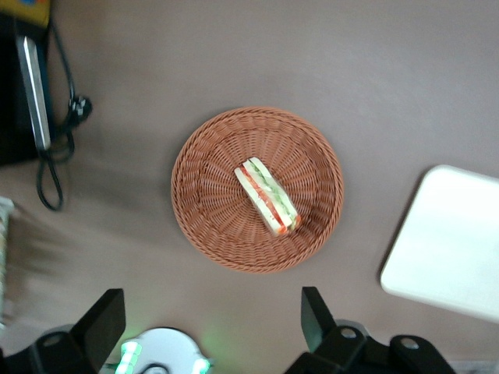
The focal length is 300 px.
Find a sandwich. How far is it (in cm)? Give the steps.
Pixel: (268, 196)
Opposite edges: (254, 205), (281, 188)
Span in the image = √((281 − 254)² + (205 − 188)²) = 32 px
Physical span ≈ 5.1 cm
Distance from the camera = focal length × physical span ÷ span in the image = 300 × 5.1 ÷ 32 = 47.8 cm
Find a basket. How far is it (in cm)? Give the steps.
Pixel: (210, 202)
Opposite edges: (171, 190), (343, 190)
Span in the image = 343 − 171 = 172 px
Physical span ≈ 29.2 cm
Distance from the camera = focal length × physical span ÷ span in the image = 300 × 29.2 ÷ 172 = 50.9 cm
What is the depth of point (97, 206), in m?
0.59
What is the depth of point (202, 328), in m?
0.66
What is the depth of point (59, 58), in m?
0.52
